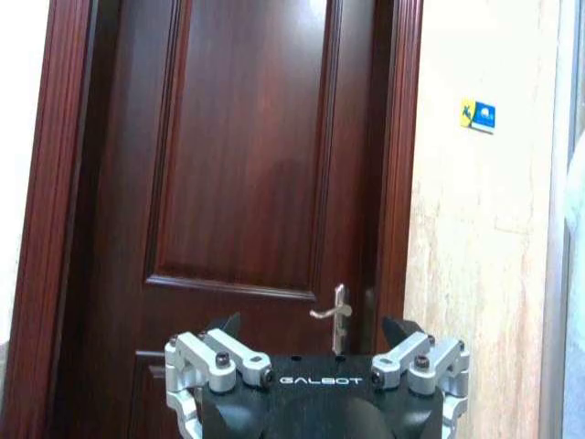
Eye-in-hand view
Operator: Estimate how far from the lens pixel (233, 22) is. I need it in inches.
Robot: 31.2 inches.
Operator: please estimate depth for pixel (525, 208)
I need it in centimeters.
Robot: 88.4 centimeters.
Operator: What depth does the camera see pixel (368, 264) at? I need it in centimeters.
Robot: 79.8 centimeters.
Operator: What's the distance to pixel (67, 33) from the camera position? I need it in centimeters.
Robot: 59.4 centimeters.
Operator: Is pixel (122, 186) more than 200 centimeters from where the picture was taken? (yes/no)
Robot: No.
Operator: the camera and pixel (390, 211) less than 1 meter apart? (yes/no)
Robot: Yes.
